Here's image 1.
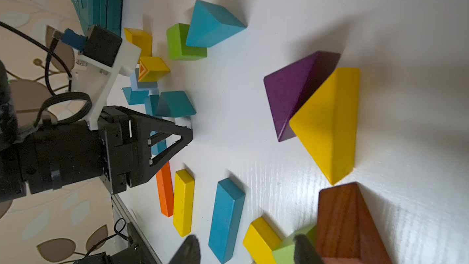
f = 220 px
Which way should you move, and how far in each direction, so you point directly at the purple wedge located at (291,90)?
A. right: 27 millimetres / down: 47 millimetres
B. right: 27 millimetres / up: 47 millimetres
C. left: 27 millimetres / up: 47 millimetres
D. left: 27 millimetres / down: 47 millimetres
B.
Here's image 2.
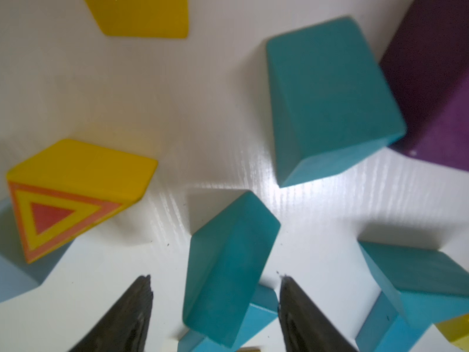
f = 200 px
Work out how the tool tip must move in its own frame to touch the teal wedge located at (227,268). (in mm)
right: 5 millimetres / up: 19 millimetres / back: 6 millimetres
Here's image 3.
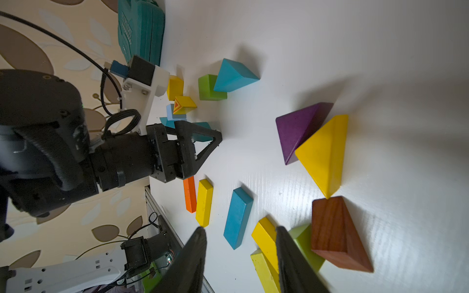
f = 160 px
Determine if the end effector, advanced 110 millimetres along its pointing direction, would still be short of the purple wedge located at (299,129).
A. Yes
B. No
B.
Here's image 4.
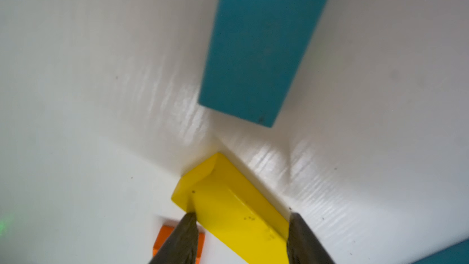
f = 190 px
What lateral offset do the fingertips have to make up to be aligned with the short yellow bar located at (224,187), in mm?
left: 9 millimetres
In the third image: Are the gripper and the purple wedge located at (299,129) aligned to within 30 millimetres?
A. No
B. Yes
A.
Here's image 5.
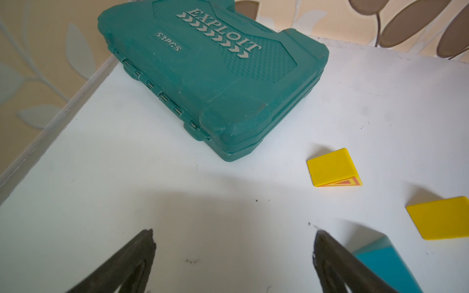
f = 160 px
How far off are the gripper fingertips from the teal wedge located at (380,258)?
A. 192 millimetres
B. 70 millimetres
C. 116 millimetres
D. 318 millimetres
C.
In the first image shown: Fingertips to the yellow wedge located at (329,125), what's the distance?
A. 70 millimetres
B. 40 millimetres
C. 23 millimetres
A.
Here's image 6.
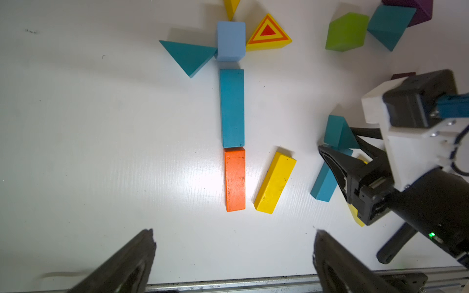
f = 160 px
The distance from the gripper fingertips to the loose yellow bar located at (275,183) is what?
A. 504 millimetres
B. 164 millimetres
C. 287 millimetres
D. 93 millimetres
B.
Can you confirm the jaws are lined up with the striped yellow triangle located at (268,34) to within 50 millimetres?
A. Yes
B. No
B.
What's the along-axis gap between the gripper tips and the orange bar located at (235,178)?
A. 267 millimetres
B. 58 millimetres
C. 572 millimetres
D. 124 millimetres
D.
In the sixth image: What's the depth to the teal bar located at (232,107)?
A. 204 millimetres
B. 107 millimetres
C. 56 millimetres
A.
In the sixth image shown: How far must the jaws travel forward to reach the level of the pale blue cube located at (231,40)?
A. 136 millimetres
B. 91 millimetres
A.
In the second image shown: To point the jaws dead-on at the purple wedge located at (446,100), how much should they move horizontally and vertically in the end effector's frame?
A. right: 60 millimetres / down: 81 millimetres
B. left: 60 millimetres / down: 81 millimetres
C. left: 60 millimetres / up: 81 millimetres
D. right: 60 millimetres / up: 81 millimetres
D.
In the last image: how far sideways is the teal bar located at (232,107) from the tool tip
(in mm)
left: 2 millimetres
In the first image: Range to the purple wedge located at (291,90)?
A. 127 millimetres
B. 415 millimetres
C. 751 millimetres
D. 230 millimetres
A.
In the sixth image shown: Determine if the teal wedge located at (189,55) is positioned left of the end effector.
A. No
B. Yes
B.
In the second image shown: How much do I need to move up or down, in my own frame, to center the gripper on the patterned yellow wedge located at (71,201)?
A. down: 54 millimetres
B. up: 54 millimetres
B.
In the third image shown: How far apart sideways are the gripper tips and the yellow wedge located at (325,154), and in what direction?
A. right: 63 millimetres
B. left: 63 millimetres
A.
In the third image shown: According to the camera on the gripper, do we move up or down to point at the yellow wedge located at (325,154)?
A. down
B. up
B.
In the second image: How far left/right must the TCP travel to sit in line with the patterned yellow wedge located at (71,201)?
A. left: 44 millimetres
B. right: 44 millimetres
A.
